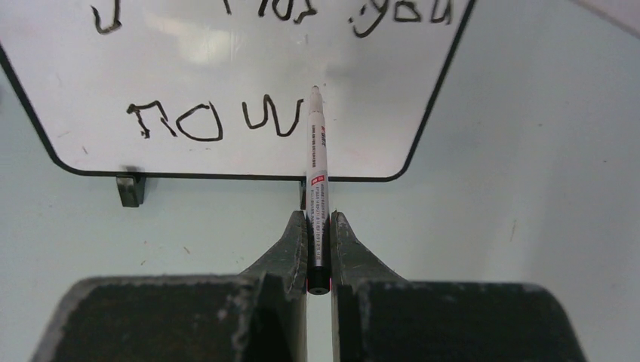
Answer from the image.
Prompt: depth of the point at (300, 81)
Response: about 24.0 centimeters

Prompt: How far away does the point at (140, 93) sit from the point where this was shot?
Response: about 22.6 centimeters

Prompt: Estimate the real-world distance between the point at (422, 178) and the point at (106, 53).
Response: about 29.1 centimeters

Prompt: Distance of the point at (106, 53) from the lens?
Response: about 20.7 centimeters

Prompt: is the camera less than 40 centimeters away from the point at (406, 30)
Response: yes

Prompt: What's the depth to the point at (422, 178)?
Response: about 34.4 centimeters

